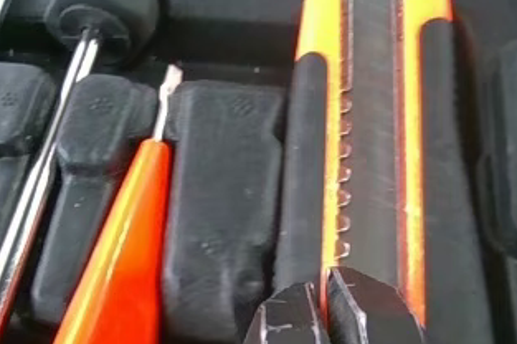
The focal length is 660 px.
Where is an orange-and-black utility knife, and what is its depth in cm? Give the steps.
Pixel: (377, 45)
Edge pixels: (292, 104), (447, 127)
Size in pixels = √((447 - 292)² + (127 - 104)²) = 157 px
Real size ≈ 2.8 cm
Depth = focal length × real size / size in pixels = 660 × 2.8 / 157 = 11.8 cm
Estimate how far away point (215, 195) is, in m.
0.114
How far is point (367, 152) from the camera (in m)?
0.112
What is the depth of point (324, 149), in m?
0.113
